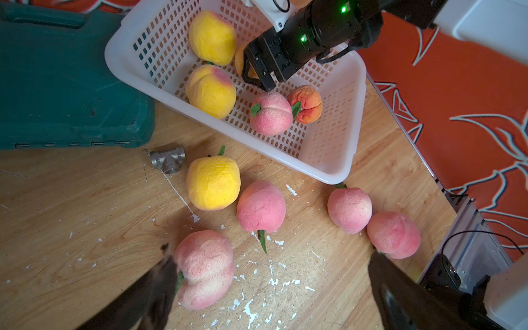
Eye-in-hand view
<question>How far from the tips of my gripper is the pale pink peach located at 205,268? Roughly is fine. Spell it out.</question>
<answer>Sixteen centimetres</answer>
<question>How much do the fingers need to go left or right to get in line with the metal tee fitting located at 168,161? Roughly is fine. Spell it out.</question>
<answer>Fifteen centimetres left</answer>
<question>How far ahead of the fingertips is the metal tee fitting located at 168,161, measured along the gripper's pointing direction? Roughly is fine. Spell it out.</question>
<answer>Nineteen centimetres</answer>
